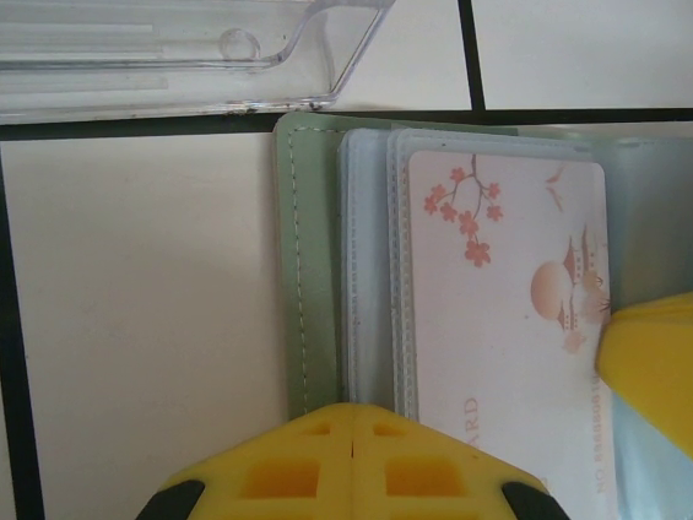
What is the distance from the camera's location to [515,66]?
119 millimetres

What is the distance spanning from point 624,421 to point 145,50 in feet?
0.441

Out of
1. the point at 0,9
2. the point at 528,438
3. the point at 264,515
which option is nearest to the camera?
the point at 264,515

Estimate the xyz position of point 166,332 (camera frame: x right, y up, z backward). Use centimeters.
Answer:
(-3.3, -1.3, -8.9)

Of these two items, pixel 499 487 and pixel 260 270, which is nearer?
pixel 499 487

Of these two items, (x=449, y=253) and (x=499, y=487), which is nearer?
(x=499, y=487)

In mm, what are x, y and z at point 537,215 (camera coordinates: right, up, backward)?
(42, 10, -106)

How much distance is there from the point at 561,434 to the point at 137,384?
0.295 ft

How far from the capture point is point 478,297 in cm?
10.0

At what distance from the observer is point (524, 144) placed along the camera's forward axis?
10.8 cm

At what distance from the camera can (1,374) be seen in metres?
0.079

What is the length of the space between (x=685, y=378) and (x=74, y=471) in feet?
0.374

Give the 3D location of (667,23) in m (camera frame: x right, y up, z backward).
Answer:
(0.094, 0.069, -0.139)

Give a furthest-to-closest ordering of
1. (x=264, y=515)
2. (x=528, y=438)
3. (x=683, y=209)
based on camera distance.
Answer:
1. (x=683, y=209)
2. (x=528, y=438)
3. (x=264, y=515)

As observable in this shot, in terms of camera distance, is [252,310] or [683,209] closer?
[252,310]

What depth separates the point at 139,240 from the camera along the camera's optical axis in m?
0.087

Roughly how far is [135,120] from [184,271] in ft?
0.095

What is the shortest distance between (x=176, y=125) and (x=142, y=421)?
0.054 metres

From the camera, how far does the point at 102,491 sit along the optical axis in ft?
0.275

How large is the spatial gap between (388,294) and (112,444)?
0.056 m

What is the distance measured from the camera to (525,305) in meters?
0.105

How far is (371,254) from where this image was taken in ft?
0.310

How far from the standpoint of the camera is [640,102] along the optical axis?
0.134 meters
